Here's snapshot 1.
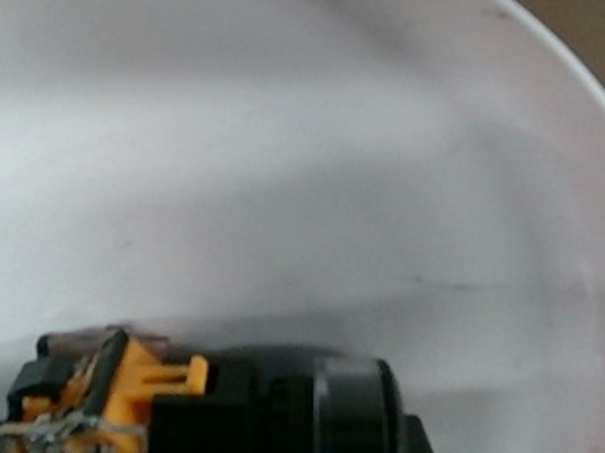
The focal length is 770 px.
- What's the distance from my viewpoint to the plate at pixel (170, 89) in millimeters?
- Approx. 128 millimetres
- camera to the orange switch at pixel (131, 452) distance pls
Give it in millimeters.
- Approx. 125 millimetres
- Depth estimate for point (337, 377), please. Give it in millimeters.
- Approx. 137 millimetres
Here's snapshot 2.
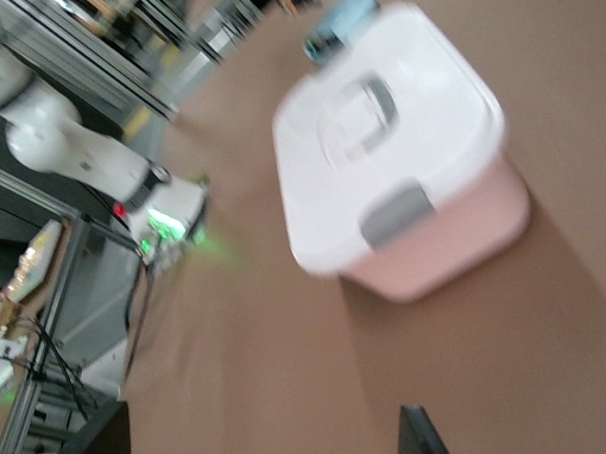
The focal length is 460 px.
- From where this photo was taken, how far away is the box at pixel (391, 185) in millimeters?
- Approx. 421 millimetres
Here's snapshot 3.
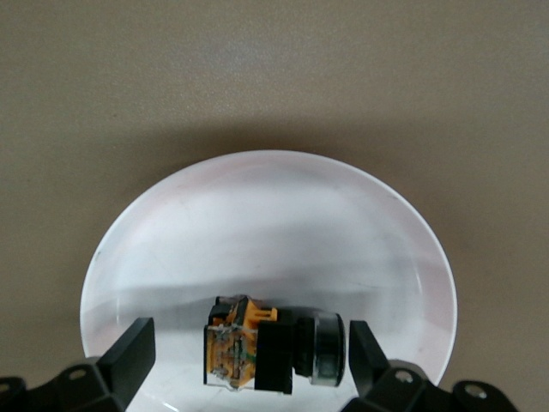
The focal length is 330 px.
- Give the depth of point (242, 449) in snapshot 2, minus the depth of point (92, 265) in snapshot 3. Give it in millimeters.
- 444 millimetres
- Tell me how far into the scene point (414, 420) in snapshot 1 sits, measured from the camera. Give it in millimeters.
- Approx. 150 millimetres
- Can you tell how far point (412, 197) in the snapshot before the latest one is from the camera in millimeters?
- Approx. 397 millimetres
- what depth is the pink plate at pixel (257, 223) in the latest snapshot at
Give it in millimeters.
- Approx. 166 millimetres
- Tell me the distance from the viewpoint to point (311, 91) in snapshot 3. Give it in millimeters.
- Approx. 153 millimetres
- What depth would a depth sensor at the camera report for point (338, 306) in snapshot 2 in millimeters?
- Approx. 608 millimetres
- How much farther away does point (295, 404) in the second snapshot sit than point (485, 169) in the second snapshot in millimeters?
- Approx. 195 millimetres
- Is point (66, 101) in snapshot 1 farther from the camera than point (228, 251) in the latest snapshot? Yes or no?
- No
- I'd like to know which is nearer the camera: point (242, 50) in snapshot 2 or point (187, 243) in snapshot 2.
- Point (187, 243) in snapshot 2
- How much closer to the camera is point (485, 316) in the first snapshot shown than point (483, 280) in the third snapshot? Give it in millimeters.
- 31 millimetres
